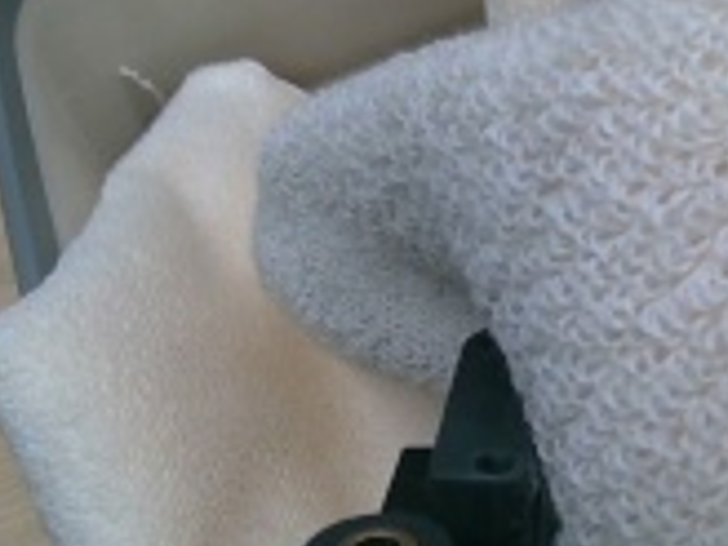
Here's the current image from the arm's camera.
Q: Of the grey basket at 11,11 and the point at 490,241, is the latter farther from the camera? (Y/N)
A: N.
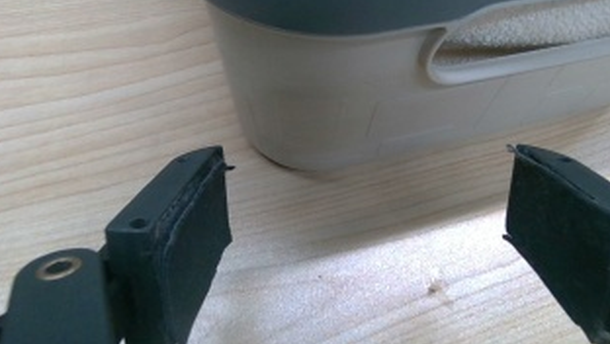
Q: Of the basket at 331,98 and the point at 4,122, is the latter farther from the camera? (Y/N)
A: Y.
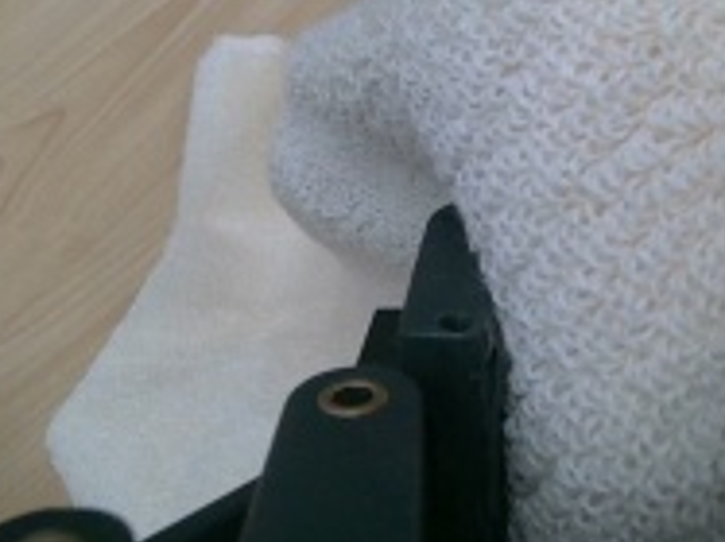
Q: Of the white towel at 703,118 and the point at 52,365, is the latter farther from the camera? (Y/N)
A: Y.
